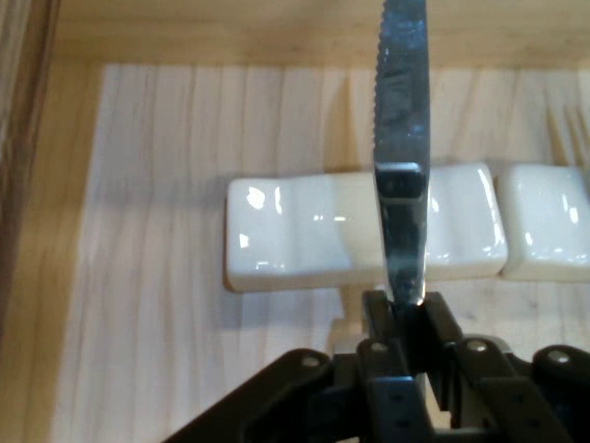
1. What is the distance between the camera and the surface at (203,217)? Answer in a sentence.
The surface at (203,217) appears at a camera distance of 26.1 centimetres.
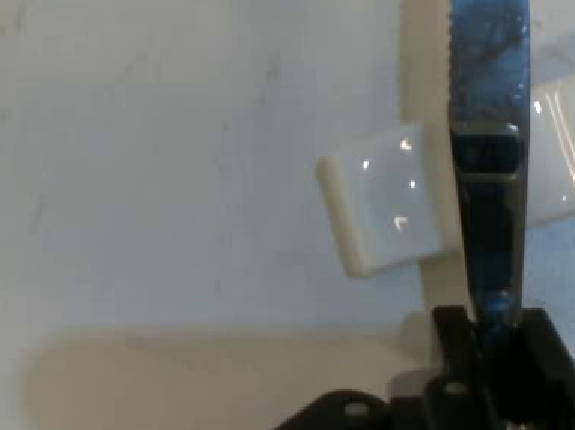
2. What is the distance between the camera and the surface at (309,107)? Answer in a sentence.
The surface at (309,107) appears at a camera distance of 22.5 centimetres.
